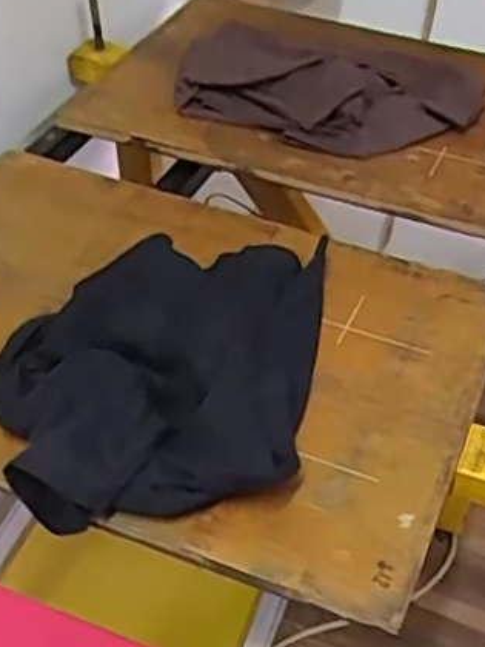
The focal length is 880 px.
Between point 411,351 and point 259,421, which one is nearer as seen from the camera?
point 259,421

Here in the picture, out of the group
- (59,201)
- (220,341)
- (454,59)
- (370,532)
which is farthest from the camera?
(454,59)

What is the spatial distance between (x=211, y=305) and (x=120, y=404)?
139 mm

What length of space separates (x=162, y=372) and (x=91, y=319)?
3.10 inches

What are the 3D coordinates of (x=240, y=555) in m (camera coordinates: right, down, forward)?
(-0.001, 0.178, 0.669)

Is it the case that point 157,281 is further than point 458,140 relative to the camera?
No

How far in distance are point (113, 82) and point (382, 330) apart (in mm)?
524

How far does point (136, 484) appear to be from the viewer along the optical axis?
2.213ft

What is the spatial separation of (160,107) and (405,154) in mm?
304

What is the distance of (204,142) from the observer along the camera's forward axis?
41.10 inches

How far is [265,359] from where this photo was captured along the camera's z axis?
763 millimetres

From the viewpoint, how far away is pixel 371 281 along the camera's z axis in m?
0.875

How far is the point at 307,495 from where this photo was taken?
2.324 ft

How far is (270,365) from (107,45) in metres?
0.665

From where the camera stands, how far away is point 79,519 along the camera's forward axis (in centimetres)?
67.9

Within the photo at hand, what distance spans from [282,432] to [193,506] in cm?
9.4

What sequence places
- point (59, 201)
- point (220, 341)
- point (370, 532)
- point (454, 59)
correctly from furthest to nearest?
point (454, 59), point (59, 201), point (220, 341), point (370, 532)

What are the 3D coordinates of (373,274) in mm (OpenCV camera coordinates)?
(132, -48, 881)

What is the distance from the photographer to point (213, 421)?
705 mm

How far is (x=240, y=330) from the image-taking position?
2.531ft

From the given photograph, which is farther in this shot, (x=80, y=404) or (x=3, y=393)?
(x=3, y=393)

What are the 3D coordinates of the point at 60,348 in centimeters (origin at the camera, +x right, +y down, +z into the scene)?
(-15.4, 2.3, 76.8)

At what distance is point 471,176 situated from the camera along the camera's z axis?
1.023m
